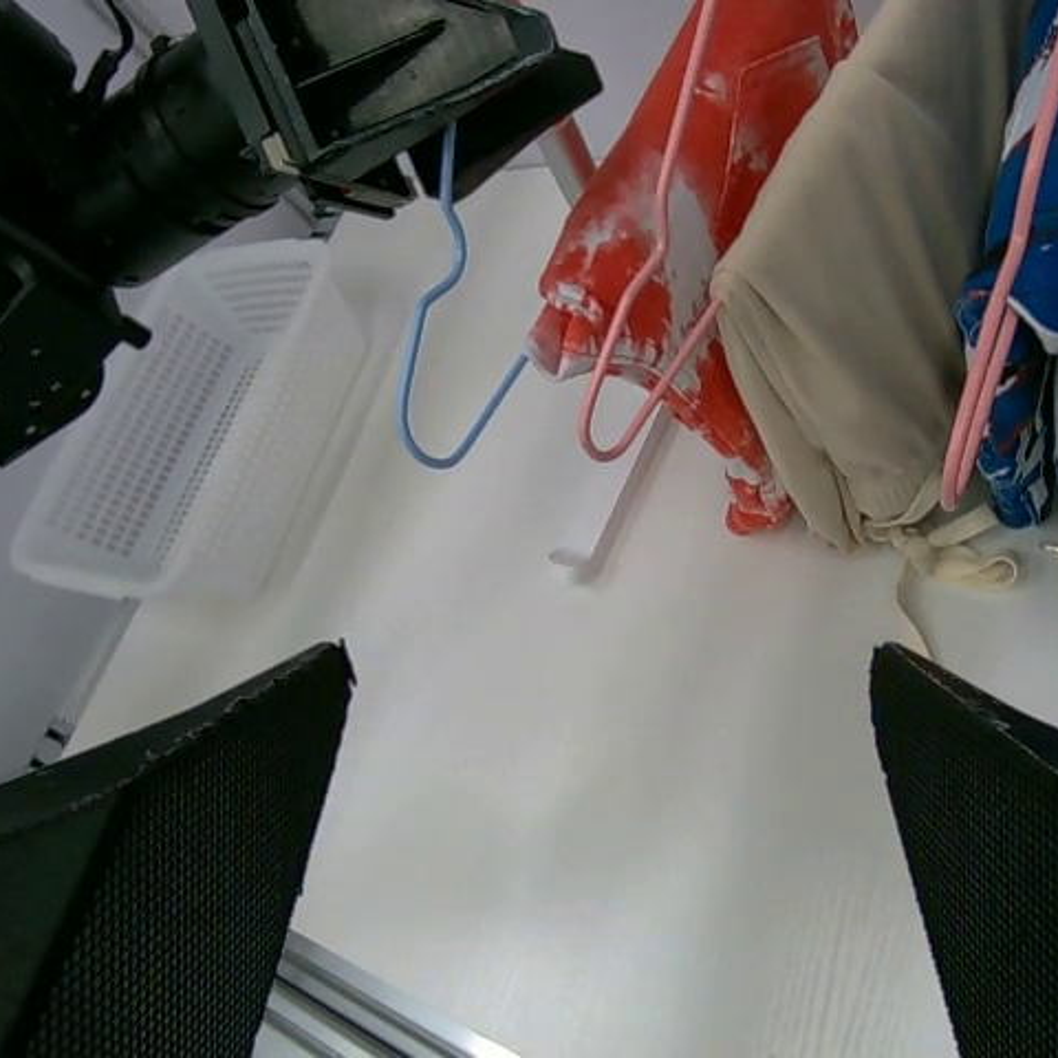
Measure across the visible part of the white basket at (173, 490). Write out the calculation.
True size ≈ 35.2 cm
Edge pixels: (120, 597), (299, 240)
Size in pixels = √((299 − 120)² + (597 − 240)²) = 399 px
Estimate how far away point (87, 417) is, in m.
0.825
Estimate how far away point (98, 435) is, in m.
0.831
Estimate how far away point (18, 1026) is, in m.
0.069
